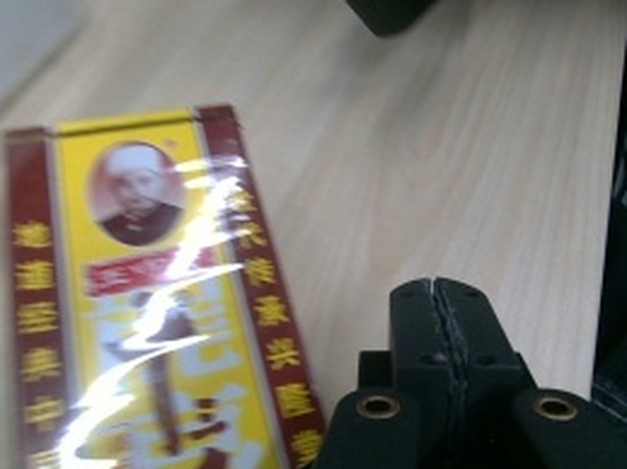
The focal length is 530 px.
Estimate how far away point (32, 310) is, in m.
0.11
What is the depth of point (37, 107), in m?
0.17
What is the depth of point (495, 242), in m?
0.17
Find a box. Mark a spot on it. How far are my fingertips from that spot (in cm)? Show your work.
Where the fingertips would meet: pixel (432, 325), depth ~ 11.4 cm
Box: pixel (163, 392), depth ~ 10.9 cm
Forward = object depth - fingertip depth = 10.9 - 11.4 = -0.5 cm
Right of the fingertips ~ -5.6 cm
Down from the fingertips ~ 1.4 cm
Distance = sqrt(forward**2 + right**2 + down**2) = sqrt((-0.5)**2 + (-5.6)**2 + 1.4**2) = 5.8 cm
